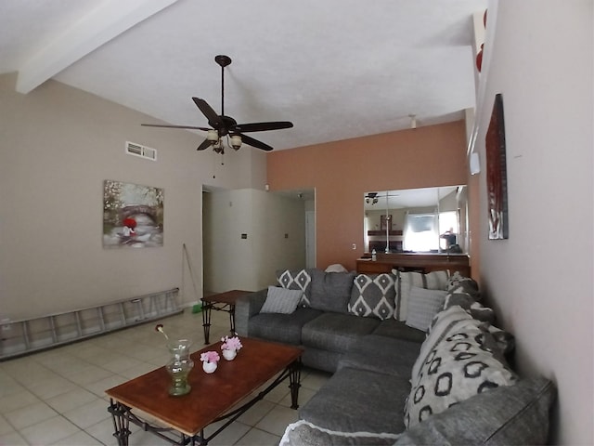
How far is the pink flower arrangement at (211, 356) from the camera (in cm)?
182.7
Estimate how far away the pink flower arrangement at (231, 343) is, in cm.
202.0
